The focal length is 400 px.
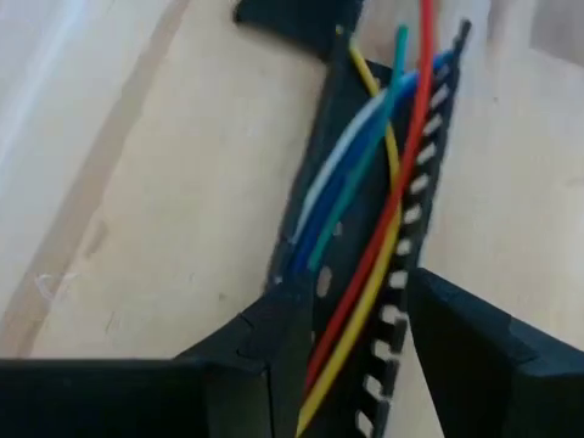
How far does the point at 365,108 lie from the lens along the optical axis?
0.185m

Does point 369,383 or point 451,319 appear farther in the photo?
point 369,383

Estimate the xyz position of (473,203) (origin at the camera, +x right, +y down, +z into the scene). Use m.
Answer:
(0.087, -0.007, 0.181)

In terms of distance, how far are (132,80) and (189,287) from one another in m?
0.096

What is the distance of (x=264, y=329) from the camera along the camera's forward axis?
7.1 cm

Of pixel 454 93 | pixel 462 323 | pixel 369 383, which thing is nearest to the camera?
pixel 462 323

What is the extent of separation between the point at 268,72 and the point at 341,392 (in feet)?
0.481

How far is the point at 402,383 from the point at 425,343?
95 millimetres

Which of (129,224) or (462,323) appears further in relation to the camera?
(129,224)

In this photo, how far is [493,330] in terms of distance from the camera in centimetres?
6.8

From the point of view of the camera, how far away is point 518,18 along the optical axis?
207 millimetres

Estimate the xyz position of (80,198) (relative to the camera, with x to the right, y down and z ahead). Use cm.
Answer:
(-8.7, -0.8, 16.8)

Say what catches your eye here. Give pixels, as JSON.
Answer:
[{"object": "cables", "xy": [355, 183]}]

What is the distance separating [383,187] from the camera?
181 mm

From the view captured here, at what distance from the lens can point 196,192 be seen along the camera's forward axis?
17.2 centimetres

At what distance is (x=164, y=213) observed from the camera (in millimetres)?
169

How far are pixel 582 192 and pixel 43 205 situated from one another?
0.248 meters

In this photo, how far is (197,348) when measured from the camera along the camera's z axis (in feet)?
0.215
